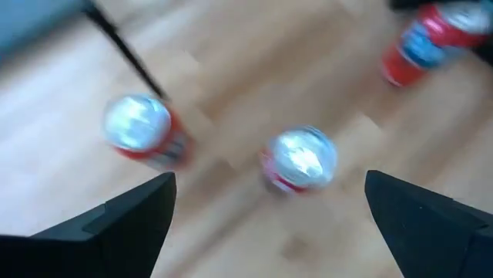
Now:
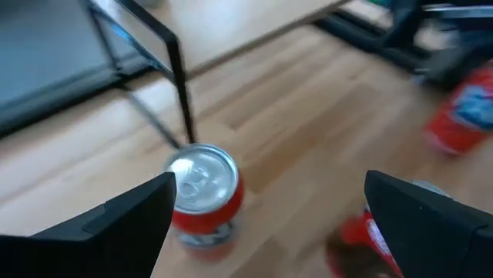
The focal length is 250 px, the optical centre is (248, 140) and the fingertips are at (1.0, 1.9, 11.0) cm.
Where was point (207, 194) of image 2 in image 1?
[144, 135]
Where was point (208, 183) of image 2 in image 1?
[145, 126]
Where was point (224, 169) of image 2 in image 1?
[157, 115]
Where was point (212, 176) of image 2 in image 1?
[148, 121]
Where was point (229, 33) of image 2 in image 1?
out of view
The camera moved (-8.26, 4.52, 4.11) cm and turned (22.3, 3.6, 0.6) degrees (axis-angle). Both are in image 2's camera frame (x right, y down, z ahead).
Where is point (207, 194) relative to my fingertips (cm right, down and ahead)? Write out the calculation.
Match in image 1: (144, 135)
Lens distortion: small
Corrected for the turn = (144, 135) rotated by (-22.3, -3.6, -0.6) degrees = (117, 240)
Disparity in x = 117 - 207 = -90 px
Pixels from centre = 117 - 248 = -131 px
Depth = (focal length × move right - pixels from centre × move ahead) / disparity = (250 × (-8.26) - (-131) × 4.11) / (-90) = (-2065 - (-538.41)) / (-90) = -1526.59 / (-90) = 17.0 cm
Right of the camera = (x - centre x) × depth / focal length = (207 - 248) × 17.0 / 250 = -2.8 cm
Down from the camera = (y - centre y) × depth / focal length = (194 - 140) × 17.0 / 250 = 3.7 cm
From the fingertips = (right, down, depth) - fingertips = (-2.8, 3.7, 17.0) - (1.0, 1.9, 11.0) = (-3.8, 1.8, 6.0) cm
Would closing now pinch that exact spot? no
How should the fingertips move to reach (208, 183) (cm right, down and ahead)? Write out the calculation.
Match in image 1: (145, 126)
Lens distortion: small
Corrected for the turn = (145, 126) rotated by (-22.3, -3.6, -0.6) degrees = (120, 229)
Disparity in x = 120 - 208 = -88 px
Pixels from centre = 120 - 248 = -128 px
Depth = (focal length × move right - pixels from centre × move ahead) / disparity = (250 × (-8.26) - (-128) × 4.11) / (-88) = (-2065 - (-526.08)) / (-88) = -1538.92 / (-88) = 17.5 cm
Right of the camera = (x - centre x) × depth / focal length = (208 - 248) × 17.5 / 250 = -2.8 cm
Down from the camera = (y - centre y) × depth / focal length = (183 - 140) × 17.5 / 250 = 3.0 cm
From the fingertips = (right, down, depth) - fingertips = (-2.8, 3.0, 17.5) - (1.0, 1.9, 11.0) = (-3.8, 1.1, 6.5) cm
Would closing now pinch that exact spot? no
